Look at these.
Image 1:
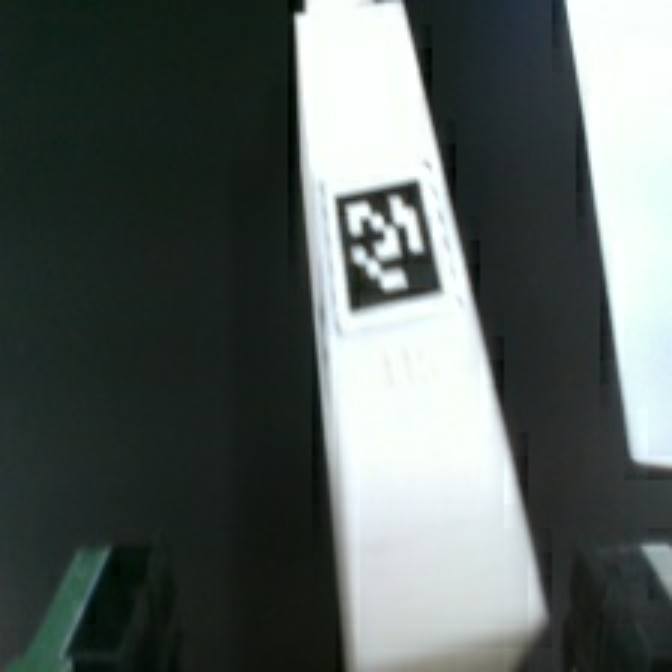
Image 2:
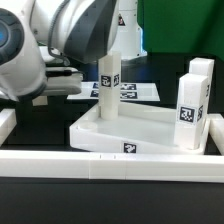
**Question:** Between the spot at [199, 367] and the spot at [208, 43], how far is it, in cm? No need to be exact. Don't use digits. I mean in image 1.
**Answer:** eight centimetres

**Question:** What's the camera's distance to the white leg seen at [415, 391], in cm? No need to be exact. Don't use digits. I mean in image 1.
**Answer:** nine centimetres

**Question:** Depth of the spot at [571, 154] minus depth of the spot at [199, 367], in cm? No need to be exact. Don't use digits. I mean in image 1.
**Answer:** three centimetres

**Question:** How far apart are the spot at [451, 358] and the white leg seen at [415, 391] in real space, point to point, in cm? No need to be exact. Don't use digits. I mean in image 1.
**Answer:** one centimetre

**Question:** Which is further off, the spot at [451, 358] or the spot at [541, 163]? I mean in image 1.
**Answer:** the spot at [541, 163]

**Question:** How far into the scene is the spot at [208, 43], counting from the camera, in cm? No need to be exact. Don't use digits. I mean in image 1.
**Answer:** eighteen centimetres

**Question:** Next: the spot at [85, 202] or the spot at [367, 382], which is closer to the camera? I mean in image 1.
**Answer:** the spot at [367, 382]

